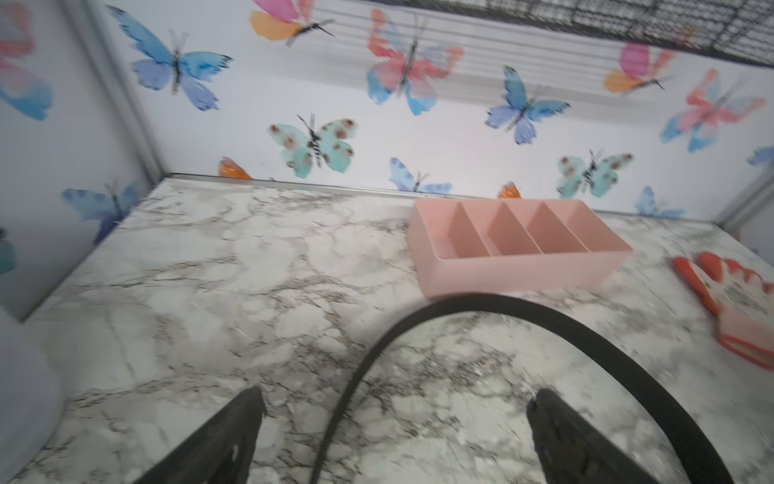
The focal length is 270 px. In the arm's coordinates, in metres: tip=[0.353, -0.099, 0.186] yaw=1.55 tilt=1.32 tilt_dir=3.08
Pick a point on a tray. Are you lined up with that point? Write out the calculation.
Tray: at (482, 246)
Going straight down, the gripper lands: below the image
Error right in the image ≈ 0.133 m
Error up in the image ≈ 0.216 m
Image right, in the arm's axes = (cos(yaw), sin(yaw)) = (cos(1.55), sin(1.55)) = (0.021, 1.000)
Image up, in the arm's axes = (-sin(yaw), cos(yaw)) = (-1.000, 0.021)
Move = error right · image right + error up · image up = 0.133 · (0.021, 1.000) + 0.216 · (-1.000, 0.021) = (-0.213, 0.138) m
Target = tip + move = (0.353, -0.099) + (-0.213, 0.138) = (0.140, 0.039) m
Length of the move = √((-0.213)² + 0.138²) = 0.254 m
Lined up (within 0.02 m)? 0.254 ≥ 0.02, so no
